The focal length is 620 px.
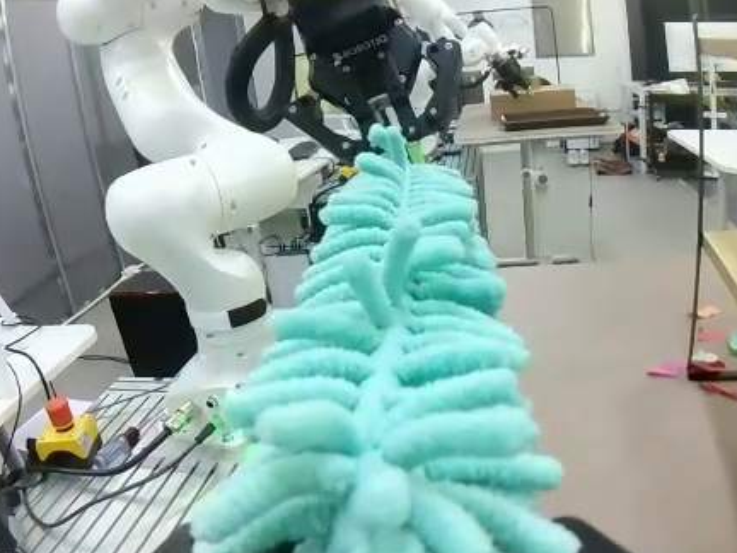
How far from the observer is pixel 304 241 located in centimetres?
242.5

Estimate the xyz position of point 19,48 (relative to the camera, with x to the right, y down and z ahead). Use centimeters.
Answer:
(-205.9, -135.2, 305.1)

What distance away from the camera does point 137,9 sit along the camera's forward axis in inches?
27.06

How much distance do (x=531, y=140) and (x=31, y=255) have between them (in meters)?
2.895

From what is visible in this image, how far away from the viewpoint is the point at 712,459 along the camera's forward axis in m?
0.459

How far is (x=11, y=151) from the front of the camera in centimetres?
308.9

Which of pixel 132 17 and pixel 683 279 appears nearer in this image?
pixel 132 17

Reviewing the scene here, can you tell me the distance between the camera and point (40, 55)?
3.227 metres

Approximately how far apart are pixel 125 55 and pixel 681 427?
0.768 meters

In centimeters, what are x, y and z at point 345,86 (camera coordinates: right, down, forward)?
(-1.6, -12.8, 40.0)

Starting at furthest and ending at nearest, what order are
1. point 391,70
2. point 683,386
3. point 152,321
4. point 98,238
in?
point 98,238 > point 152,321 > point 683,386 > point 391,70

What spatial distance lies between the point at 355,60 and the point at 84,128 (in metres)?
3.923

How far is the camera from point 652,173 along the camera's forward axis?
509.0 cm

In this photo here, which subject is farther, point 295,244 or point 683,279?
point 295,244

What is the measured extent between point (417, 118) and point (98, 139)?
406.3cm

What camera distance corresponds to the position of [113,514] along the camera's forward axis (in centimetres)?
71.3

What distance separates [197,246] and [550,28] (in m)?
5.719

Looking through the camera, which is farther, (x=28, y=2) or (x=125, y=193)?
(x=28, y=2)

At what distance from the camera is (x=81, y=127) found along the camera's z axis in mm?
3692

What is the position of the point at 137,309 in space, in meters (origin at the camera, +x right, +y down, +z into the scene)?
(-0.897, 0.127, 2.267)

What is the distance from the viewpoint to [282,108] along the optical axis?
44.2 centimetres

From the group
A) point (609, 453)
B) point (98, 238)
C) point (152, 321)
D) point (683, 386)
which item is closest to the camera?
point (609, 453)

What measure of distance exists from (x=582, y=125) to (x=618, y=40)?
4.518 m
